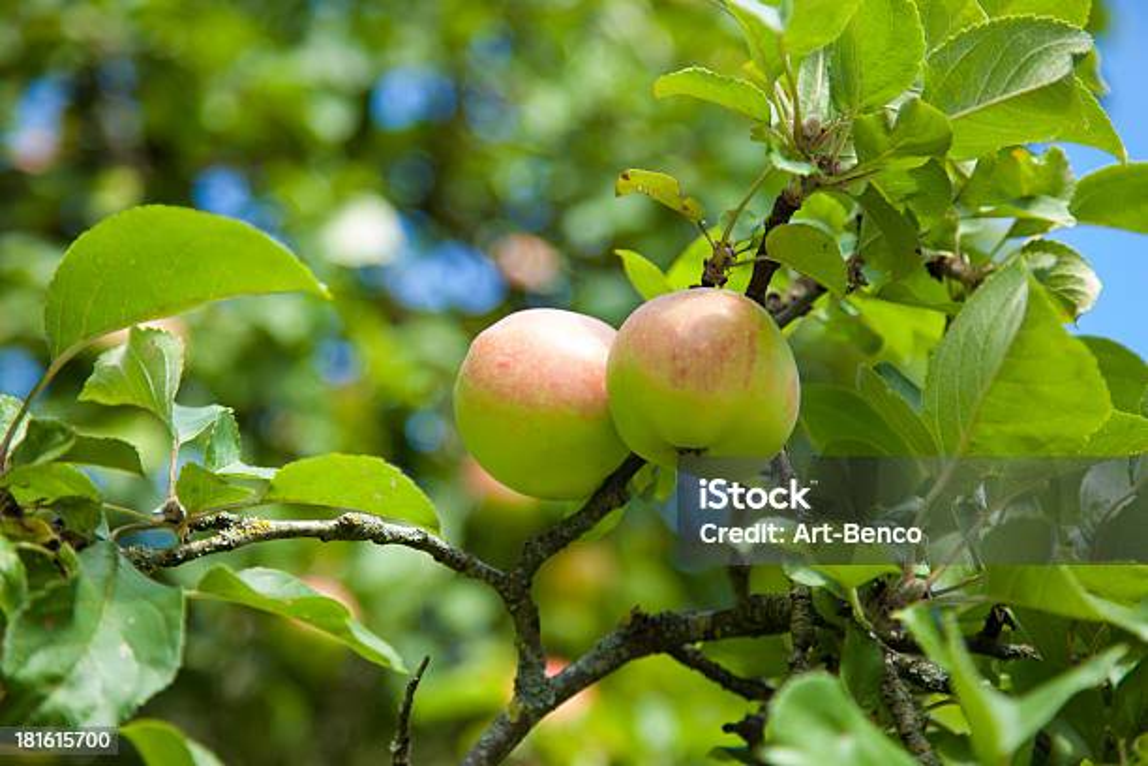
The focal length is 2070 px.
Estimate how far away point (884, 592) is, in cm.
70.3
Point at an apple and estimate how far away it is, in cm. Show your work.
Location: (541, 402)
Edges: (524, 312), (558, 498)
Size in the image = √((558 - 524)² + (498 - 312)²) = 189 px
Real size ≈ 7.0 cm
Depth = focal length × real size / size in the image = 2070 × 7.0 / 189 = 76.7 cm
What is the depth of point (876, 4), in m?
0.695
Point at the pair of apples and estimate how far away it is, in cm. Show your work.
Location: (623, 389)
Edges: (454, 415), (796, 367)
Size in the image = √((796 - 454)² + (415 - 367)²) = 345 px
Real size ≈ 12.3 cm
Depth = focal length × real size / size in the image = 2070 × 12.3 / 345 = 73.8 cm
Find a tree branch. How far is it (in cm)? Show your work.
Location: (319, 532)
Edges: (124, 551), (503, 573)
Size in the image = √((503 - 124)² + (573 - 551)²) = 380 px
Real size ≈ 13.3 cm
Depth = focal length × real size / size in the image = 2070 × 13.3 / 380 = 72.5 cm
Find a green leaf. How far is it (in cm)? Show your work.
Location: (160, 273)
Edges: (47, 295), (287, 250)
Size in the image = √((287 - 47)² + (295 - 250)²) = 244 px
Real size ≈ 8.1 cm
Depth = focal length × real size / size in the image = 2070 × 8.1 / 244 = 68.7 cm
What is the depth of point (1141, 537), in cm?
72.4
